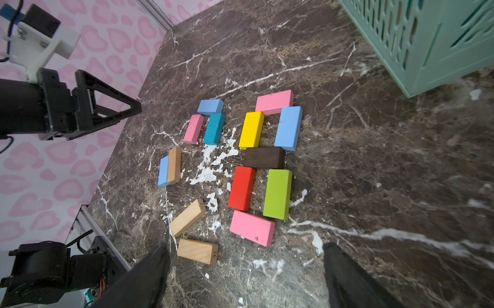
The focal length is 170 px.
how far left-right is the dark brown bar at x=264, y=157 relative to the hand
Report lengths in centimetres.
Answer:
right: 2.8
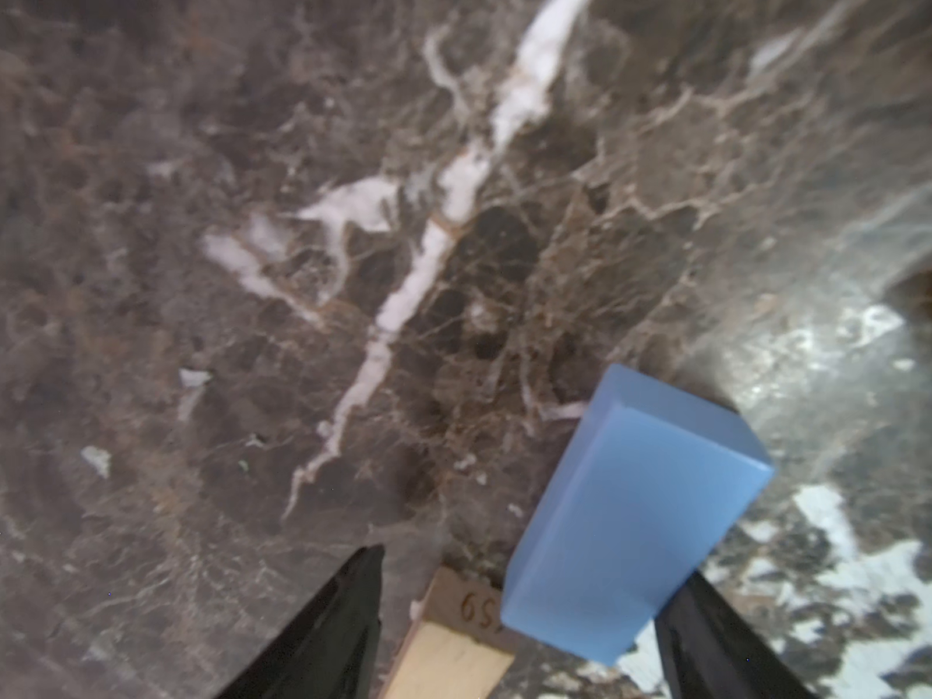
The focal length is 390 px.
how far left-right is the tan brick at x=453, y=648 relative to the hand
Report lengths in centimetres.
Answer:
left: 1.5
